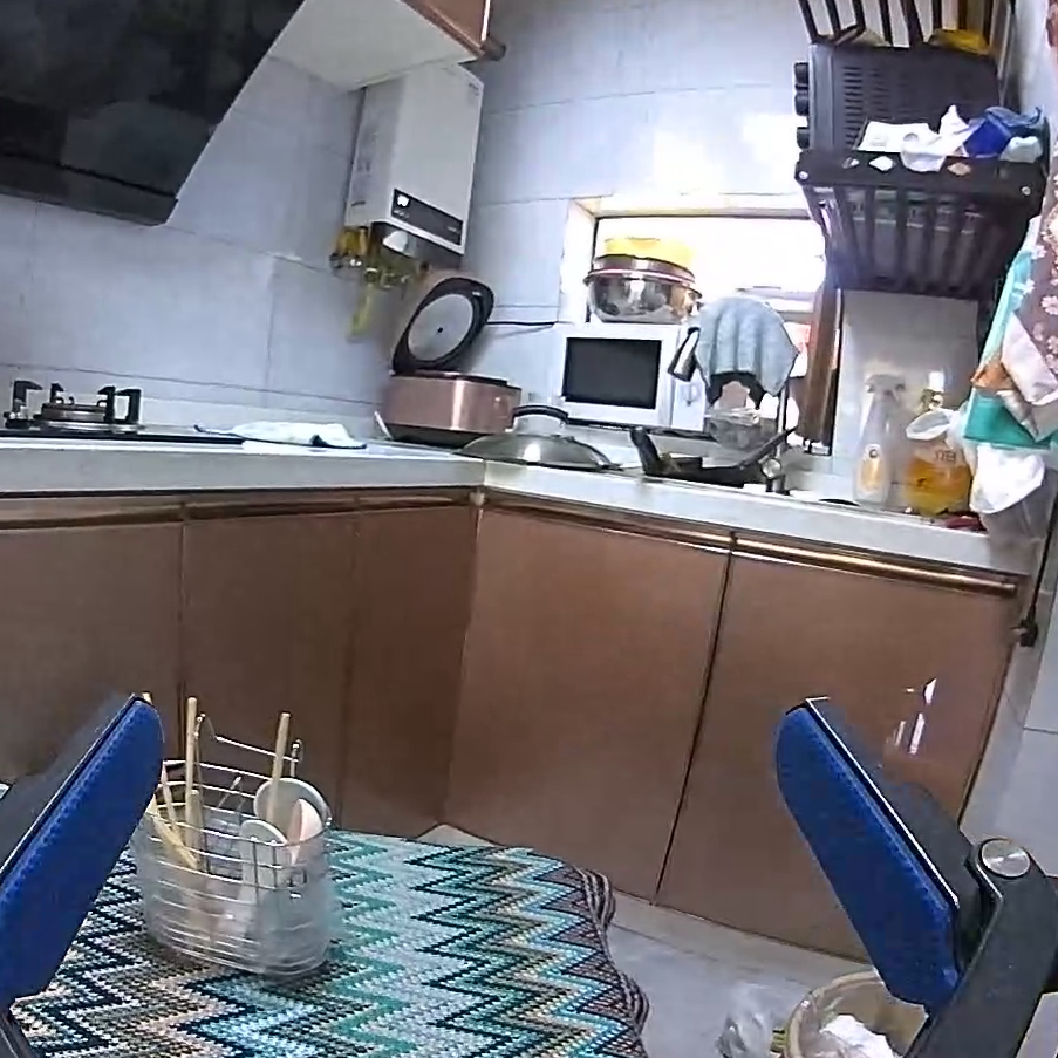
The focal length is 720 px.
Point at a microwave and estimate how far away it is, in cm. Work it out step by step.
Location: (613, 367)
Endpoints: (630, 426), (633, 324)
Size in pixels = sqrt((633 - 630)^2 + (426 - 324)^2) = 102 px
Actual size: about 24.5 cm
Distance = focal length * actual size / size in pixels = 720 * 24.5 / 102 = 172.9 cm
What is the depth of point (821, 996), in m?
0.605
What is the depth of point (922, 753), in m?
0.853
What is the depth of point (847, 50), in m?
0.960
